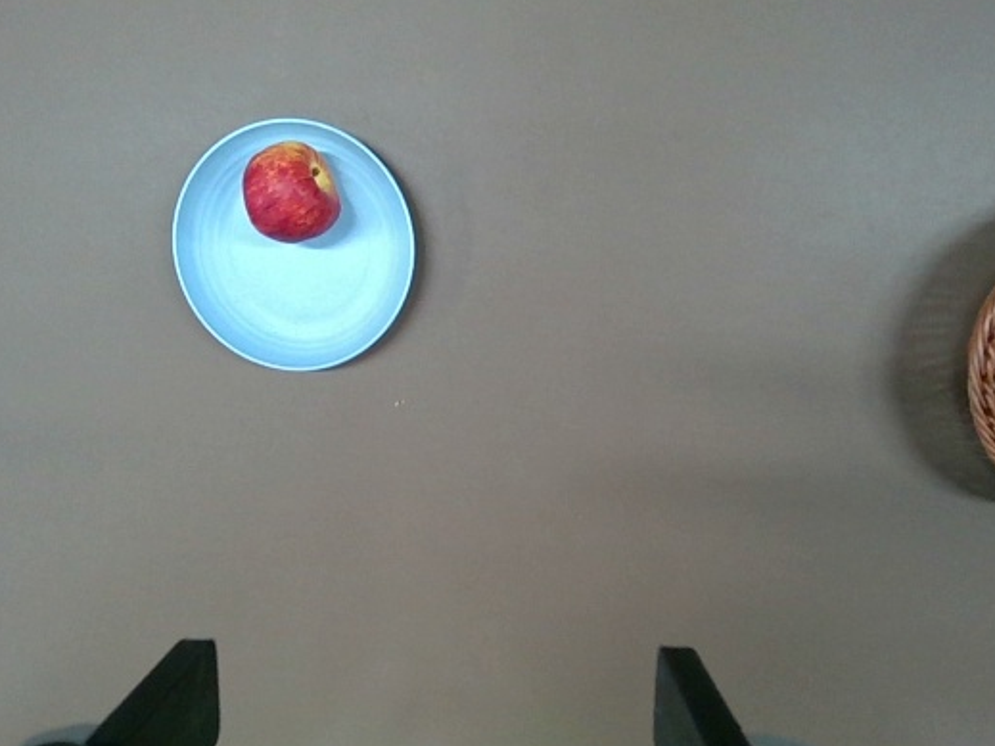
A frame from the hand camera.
[request] If the robot must push one through a tight opening, which is the safer choice, the blue plate near (311, 303) or the apple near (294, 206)?
[reply] the apple
[request] Would a photo of the blue plate near (311, 303) taken from the same distance as one of the apple show it smaller?
[reply] no
[request] Would the test x < width / 2 evaluate to true for the blue plate near (311, 303)?
[reply] yes
